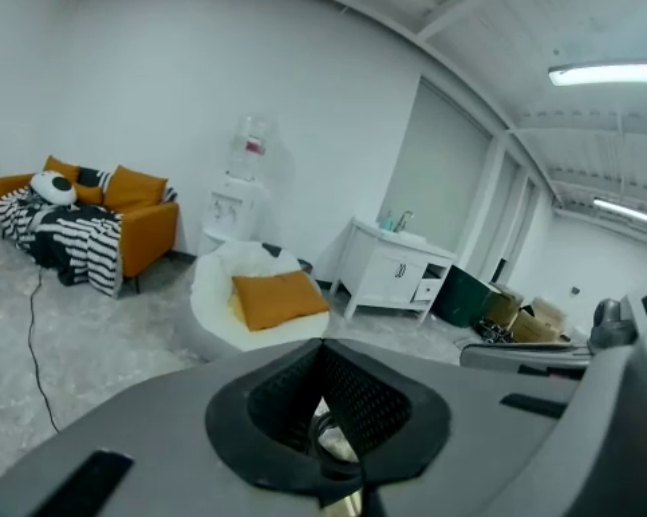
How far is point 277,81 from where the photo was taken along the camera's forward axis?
1.239 m

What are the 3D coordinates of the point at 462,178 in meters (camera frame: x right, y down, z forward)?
(1.774, -0.975, 2.152)

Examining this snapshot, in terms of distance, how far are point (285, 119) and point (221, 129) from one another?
1.703ft

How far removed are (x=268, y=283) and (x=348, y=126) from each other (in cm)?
144.1

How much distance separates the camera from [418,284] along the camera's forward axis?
5.755ft

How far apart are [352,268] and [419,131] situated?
5.236 feet

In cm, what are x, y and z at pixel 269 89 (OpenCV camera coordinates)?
(-42.4, -133.2, 125.2)

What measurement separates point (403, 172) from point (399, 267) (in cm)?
100.9

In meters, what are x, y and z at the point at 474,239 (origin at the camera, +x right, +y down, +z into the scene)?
(2.088, -0.230, 2.418)

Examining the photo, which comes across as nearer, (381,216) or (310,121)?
(310,121)

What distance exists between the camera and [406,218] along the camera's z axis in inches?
75.47

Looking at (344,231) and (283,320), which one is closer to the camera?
(283,320)

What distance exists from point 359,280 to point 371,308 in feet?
1.675

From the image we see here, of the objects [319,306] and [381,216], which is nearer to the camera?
[319,306]

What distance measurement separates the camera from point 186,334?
0.839 meters

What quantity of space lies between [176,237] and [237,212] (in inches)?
30.05

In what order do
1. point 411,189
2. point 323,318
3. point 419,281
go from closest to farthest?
1. point 323,318
2. point 419,281
3. point 411,189

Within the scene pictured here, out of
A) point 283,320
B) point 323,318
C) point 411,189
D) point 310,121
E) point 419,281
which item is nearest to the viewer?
point 283,320

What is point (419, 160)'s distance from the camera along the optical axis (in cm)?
188.5

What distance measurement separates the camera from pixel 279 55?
1.147m

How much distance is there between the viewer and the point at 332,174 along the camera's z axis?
166.0 cm

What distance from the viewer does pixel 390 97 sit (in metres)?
1.497

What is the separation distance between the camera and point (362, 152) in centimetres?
164.2
